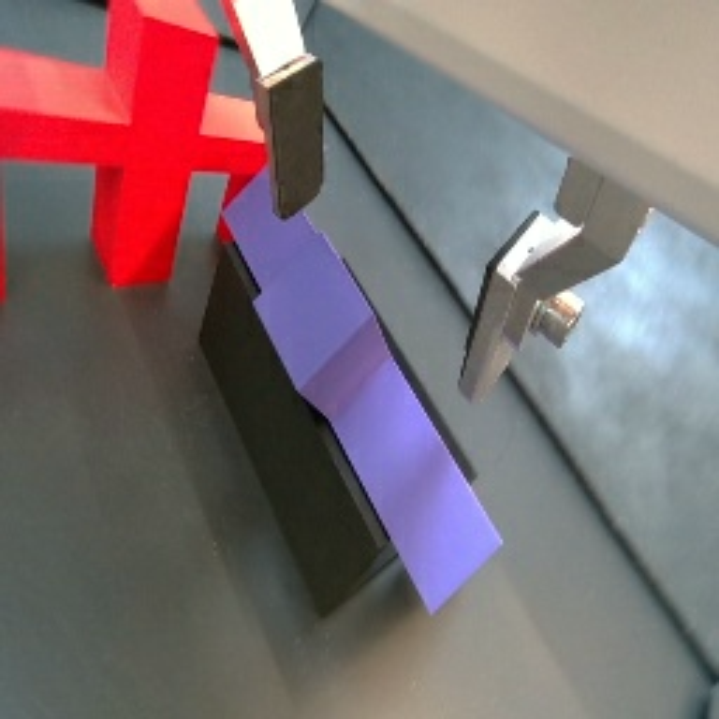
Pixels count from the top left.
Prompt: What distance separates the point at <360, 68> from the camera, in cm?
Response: 47 centimeters

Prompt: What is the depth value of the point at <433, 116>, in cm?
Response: 43 centimeters

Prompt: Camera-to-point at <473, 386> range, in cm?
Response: 13 centimeters

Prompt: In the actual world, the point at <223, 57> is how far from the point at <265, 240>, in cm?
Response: 30 centimeters

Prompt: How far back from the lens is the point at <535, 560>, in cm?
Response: 26 centimeters

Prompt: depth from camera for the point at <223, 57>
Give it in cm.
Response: 42 centimeters

